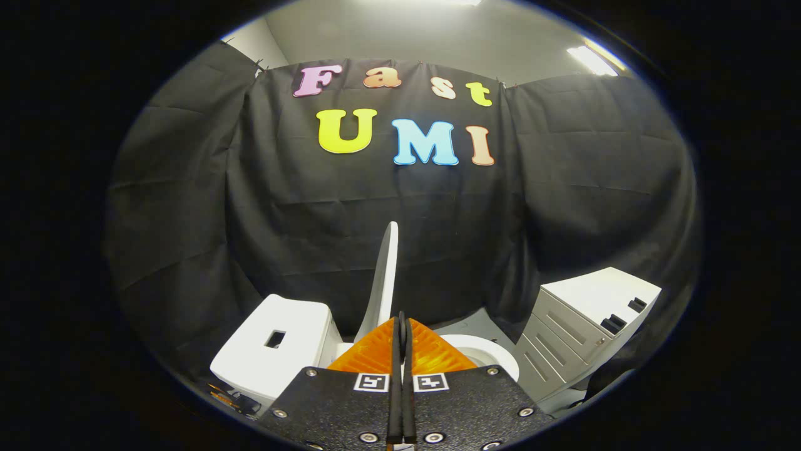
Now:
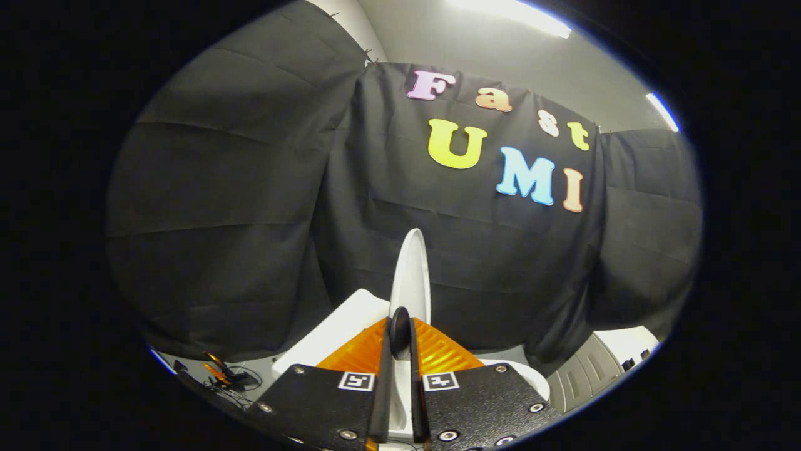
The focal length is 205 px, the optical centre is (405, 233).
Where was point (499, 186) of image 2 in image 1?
[396, 159]
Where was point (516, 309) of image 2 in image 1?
[456, 274]
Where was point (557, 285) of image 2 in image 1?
[492, 241]
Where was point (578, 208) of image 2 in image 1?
[489, 161]
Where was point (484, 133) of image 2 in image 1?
[374, 111]
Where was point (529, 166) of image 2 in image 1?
[425, 133]
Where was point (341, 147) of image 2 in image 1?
[238, 163]
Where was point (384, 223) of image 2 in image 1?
[293, 226]
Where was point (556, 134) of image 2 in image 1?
[452, 96]
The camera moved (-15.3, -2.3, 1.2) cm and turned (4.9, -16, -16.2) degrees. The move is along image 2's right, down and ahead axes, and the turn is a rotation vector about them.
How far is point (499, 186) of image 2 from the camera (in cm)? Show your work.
Match in image 1: (396, 159)
Lens distortion: too large to triangulate
Estimated depth: about 97.3 cm
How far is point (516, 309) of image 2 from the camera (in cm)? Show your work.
Match in image 1: (456, 274)
Lens distortion: too large to triangulate
Estimated depth: about 100.9 cm
